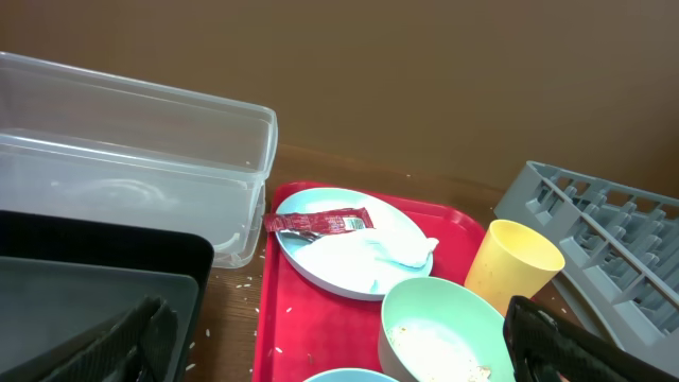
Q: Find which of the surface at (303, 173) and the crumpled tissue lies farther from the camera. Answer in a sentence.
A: Out of the surface at (303, 173) and the crumpled tissue, the one further from the camera is the surface at (303, 173).
